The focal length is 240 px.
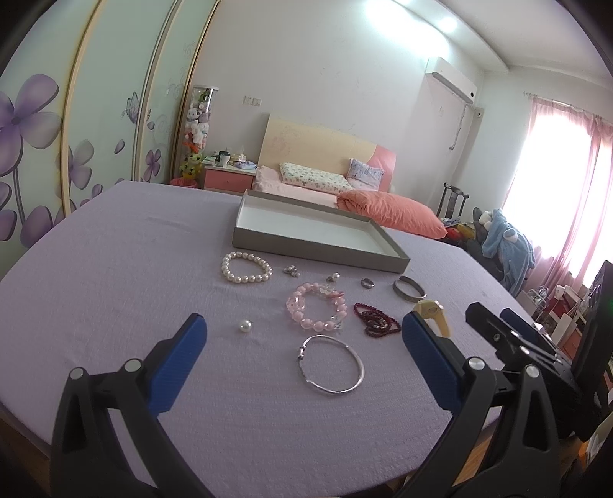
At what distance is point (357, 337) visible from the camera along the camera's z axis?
10.27 inches

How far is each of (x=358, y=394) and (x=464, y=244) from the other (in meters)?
2.445

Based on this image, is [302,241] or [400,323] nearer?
[400,323]

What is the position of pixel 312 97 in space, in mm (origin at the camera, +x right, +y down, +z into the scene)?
(68, -1511, 1989)

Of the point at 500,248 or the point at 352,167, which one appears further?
the point at 352,167

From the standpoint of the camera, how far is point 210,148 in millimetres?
2031

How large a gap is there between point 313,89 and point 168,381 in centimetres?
249.8

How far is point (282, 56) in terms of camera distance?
5.578 ft

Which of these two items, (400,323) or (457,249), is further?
(457,249)

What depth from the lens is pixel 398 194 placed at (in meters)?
2.733

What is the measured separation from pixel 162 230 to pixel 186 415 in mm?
294

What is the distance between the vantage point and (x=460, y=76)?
1866mm

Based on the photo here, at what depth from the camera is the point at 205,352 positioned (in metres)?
0.188

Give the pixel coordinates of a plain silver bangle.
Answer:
(331,363)

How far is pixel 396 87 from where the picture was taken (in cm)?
203.5

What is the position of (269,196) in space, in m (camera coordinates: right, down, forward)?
(-0.084, -0.122, 0.527)

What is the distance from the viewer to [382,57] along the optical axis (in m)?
1.828

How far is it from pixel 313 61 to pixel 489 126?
2389 mm
